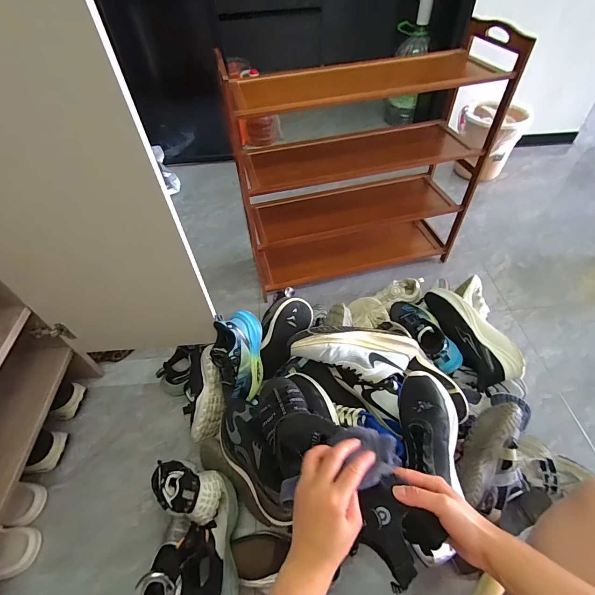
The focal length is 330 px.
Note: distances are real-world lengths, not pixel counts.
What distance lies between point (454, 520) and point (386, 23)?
2.52m

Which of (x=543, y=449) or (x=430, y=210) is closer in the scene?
(x=543, y=449)

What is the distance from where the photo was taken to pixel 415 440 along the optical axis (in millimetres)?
606

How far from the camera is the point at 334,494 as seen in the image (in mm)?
347

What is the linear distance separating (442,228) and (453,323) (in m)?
0.64

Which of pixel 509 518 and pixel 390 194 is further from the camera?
pixel 390 194

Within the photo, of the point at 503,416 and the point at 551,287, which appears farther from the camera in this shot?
the point at 551,287

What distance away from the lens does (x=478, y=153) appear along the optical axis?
90.6cm

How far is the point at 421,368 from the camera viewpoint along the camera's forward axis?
74.3cm

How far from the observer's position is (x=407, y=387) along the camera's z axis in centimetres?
65.9

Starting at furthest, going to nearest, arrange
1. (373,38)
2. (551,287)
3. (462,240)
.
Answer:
1. (373,38)
2. (462,240)
3. (551,287)

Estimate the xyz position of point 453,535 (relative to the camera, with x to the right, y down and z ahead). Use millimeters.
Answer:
(171, 261, 367)

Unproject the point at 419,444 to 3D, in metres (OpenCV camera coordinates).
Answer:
(0.219, 0.264, 0.600)

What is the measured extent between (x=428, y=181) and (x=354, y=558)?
105.3 centimetres

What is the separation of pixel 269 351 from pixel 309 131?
4.022 ft

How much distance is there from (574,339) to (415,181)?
66.3 cm

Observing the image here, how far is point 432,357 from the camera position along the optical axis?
2.568 feet

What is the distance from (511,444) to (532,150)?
1421 mm

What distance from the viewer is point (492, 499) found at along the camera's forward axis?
62.0 cm

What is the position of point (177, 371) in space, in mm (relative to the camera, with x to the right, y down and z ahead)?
(-311, 192, 865)

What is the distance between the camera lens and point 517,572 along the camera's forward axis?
0.33 meters

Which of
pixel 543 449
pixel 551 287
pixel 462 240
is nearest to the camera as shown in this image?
pixel 543 449

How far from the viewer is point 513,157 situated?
1552 mm
